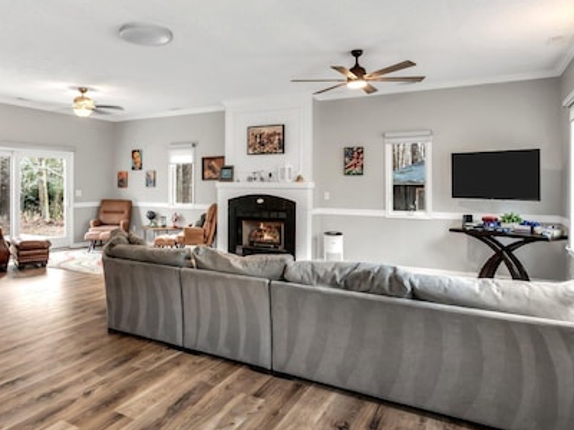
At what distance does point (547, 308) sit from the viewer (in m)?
2.38

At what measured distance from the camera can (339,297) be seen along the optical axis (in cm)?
272

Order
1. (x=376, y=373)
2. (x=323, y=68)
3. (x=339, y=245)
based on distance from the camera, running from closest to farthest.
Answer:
(x=376, y=373) < (x=323, y=68) < (x=339, y=245)

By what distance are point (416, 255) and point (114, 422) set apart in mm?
5314

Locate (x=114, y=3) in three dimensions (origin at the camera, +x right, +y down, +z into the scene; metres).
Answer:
(-1.43, -1.75, 3.40)

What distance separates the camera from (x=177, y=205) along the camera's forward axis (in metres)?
8.68

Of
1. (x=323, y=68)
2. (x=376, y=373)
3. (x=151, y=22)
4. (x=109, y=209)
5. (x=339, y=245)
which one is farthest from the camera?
(x=109, y=209)

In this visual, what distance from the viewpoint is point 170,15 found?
370 cm

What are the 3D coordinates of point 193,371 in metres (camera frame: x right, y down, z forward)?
(-0.67, 1.10, 3.02)

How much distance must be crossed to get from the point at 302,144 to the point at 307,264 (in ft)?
14.4

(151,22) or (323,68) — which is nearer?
(151,22)

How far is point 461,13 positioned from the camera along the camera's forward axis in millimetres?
3984

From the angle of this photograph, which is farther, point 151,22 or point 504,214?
point 504,214

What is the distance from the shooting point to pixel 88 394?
2.61 m

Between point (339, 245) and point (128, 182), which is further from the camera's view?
point (128, 182)

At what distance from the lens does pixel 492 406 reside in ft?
8.05

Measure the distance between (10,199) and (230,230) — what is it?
13.6 feet

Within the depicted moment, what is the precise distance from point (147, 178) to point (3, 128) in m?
2.83

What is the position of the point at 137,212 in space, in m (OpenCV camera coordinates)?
(-3.26, -0.05, 9.06)

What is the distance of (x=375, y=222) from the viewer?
23.0 feet

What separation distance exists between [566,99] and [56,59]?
19.4 feet

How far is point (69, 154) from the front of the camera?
832 centimetres

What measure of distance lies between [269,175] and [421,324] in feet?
16.6
